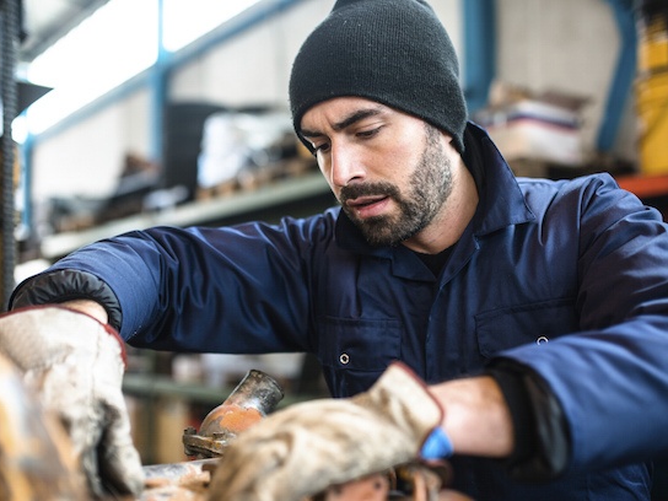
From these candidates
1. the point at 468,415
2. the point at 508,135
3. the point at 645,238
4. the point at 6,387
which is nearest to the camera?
the point at 6,387

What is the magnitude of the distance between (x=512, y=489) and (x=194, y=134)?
14.0ft

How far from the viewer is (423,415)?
0.96m

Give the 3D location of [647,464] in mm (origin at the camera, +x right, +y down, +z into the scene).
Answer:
(735, 502, 1721)

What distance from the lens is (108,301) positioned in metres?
1.49

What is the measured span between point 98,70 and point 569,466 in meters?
8.86

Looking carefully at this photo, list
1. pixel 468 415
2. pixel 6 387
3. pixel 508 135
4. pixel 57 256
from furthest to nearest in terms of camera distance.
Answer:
pixel 57 256 > pixel 508 135 > pixel 468 415 > pixel 6 387

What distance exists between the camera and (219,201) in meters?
4.49

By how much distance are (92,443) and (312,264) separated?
3.25 ft

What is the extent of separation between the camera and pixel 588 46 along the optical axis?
381 cm

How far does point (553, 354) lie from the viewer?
1053 mm

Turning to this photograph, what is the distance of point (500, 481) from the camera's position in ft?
5.01

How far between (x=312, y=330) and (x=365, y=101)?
2.19 ft

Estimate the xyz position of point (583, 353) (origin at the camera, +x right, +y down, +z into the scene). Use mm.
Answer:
(362, 149, 1065)

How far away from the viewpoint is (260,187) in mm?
4159

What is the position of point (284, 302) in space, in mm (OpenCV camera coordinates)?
(-136, 142, 2000)

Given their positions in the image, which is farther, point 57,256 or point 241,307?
point 57,256

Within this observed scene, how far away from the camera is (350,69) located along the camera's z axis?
1.73 metres

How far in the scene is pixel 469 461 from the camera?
156 centimetres

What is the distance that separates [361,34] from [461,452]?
1105 millimetres

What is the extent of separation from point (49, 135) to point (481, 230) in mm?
10542

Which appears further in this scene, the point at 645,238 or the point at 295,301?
the point at 295,301

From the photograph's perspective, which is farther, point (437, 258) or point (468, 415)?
point (437, 258)
